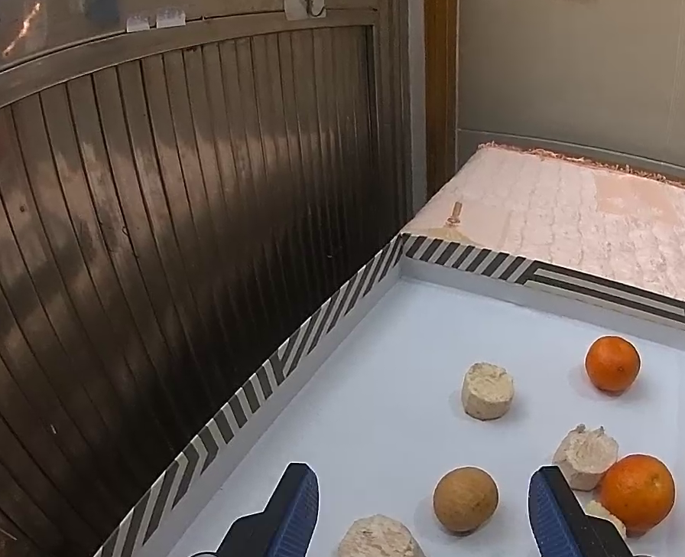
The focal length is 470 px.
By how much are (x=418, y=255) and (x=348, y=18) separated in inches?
14.20

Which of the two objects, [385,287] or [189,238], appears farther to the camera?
[189,238]

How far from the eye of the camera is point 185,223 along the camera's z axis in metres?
0.381

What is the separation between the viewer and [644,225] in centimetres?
42.1

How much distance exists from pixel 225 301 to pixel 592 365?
0.332 metres

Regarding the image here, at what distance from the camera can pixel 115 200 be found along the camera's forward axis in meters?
0.311

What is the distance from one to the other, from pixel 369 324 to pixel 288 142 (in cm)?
26.8

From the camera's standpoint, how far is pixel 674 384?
0.226 metres

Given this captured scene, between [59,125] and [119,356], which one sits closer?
[59,125]

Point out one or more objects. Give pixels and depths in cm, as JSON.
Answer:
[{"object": "pale cut chunk", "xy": [382, 555], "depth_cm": 15.0}, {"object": "ribbed metal door", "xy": [122, 232], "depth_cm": 32.3}, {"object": "round brown fruit", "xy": [464, 498], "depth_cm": 16.4}]

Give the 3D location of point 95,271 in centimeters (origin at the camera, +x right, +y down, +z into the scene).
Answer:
(-17.7, -1.2, 30.5)

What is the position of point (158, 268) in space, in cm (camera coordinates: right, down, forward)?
(-14.8, -1.2, 36.0)

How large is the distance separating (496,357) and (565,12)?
2.206ft

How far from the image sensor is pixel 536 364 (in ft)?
0.841

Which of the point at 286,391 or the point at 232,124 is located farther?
the point at 232,124

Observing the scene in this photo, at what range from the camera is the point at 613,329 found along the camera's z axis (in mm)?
274

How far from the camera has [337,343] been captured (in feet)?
0.937

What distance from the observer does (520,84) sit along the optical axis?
2.401 feet
